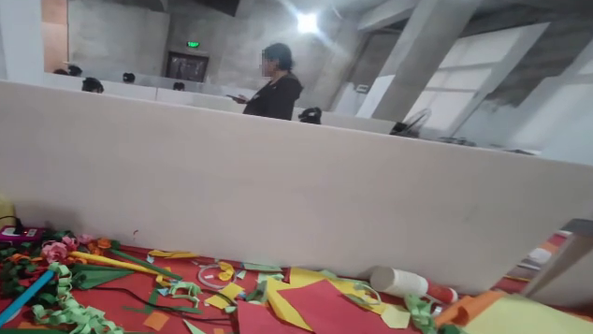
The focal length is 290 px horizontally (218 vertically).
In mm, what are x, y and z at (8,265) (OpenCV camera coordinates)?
(-461, 208, 331)

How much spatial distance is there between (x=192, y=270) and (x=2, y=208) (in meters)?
0.45

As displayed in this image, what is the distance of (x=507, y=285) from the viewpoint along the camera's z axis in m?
1.02

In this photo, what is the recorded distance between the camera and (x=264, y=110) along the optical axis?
82.99 inches

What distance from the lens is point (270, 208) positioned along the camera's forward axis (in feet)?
2.10

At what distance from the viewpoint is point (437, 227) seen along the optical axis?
747 mm

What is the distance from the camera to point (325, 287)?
64.7cm

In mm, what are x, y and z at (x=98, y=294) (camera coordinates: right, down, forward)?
(-321, 285, 387)

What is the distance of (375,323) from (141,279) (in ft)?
1.50

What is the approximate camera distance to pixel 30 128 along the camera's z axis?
1.335 feet

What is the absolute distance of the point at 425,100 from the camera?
17.685 ft

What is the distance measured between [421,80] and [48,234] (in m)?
5.32

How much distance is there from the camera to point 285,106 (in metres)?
2.17

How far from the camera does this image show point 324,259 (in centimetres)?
71.1

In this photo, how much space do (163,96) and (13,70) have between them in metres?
1.65

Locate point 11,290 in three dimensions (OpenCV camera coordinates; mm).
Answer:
(-419, 244, 297)

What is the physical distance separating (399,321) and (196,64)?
6.21m
